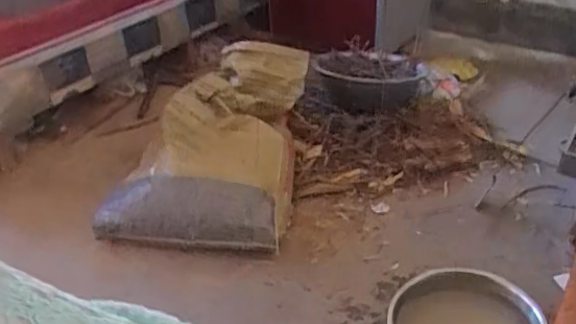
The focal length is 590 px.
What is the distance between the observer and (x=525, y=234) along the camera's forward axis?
132.2 cm

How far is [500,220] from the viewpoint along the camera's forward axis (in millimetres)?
1365

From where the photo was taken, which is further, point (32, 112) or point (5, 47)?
point (32, 112)

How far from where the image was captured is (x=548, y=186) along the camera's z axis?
1427 millimetres

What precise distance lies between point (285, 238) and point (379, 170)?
316 millimetres

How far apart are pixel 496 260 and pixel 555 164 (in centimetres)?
34.3

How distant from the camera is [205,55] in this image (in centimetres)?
217.9

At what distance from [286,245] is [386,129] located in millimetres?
412

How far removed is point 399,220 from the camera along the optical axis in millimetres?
1451

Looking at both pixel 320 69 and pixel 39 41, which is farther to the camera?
pixel 320 69

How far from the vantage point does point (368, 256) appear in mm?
1387

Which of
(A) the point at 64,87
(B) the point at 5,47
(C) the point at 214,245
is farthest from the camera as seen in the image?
(A) the point at 64,87

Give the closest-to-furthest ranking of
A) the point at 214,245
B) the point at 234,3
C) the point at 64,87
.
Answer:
the point at 214,245, the point at 64,87, the point at 234,3

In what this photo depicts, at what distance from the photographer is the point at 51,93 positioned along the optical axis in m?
1.787

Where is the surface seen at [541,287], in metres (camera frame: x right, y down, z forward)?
(0.582, 0.289, 1.276)

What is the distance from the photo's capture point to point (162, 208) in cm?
144.9

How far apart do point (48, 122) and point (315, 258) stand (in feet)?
3.171

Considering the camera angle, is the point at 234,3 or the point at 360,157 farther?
the point at 234,3

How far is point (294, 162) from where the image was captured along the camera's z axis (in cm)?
160.6

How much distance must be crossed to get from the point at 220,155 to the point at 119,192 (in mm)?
266

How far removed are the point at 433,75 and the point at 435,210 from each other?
414 mm

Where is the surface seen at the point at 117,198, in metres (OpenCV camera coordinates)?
(-0.418, 0.093, 1.504)

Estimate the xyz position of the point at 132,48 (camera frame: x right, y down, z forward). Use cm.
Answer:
(-56.6, -41.1, 227.0)
